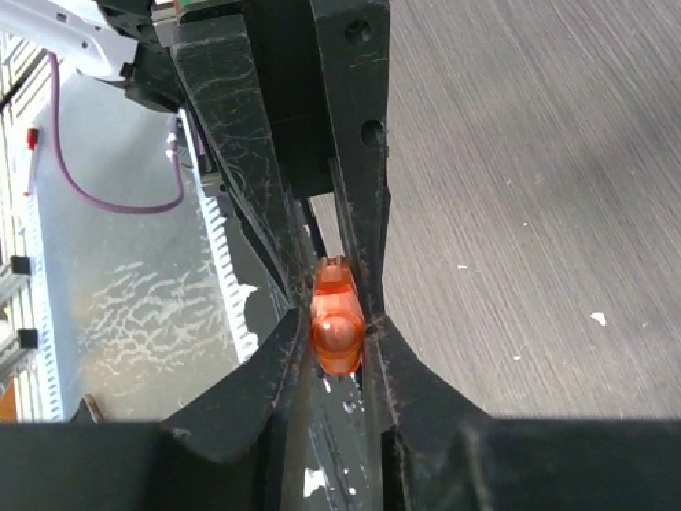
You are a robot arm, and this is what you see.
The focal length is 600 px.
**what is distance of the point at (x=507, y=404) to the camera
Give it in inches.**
16.4 in or so.

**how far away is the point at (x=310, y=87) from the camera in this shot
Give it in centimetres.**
Close to 19.9 cm.

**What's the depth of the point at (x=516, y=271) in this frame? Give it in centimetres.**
The depth is 42.3 cm.

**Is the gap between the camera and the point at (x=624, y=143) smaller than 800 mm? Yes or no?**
Yes

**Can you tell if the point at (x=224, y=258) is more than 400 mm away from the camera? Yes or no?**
Yes

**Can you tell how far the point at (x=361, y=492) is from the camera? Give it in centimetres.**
48.2 cm from the camera.

